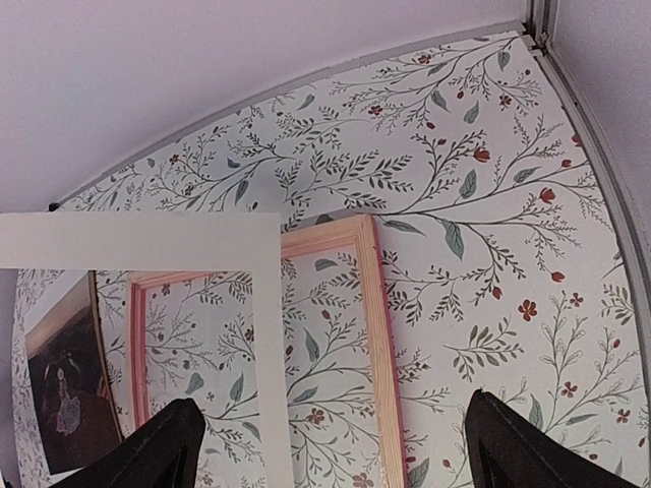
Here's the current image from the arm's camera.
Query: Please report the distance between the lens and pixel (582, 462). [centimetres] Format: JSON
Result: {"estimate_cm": 5.0}
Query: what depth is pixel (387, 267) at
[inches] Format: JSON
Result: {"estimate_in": 12.2}
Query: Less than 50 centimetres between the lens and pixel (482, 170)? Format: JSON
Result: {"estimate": true}
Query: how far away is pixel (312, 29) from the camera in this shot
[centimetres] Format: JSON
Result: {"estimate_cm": 36.2}
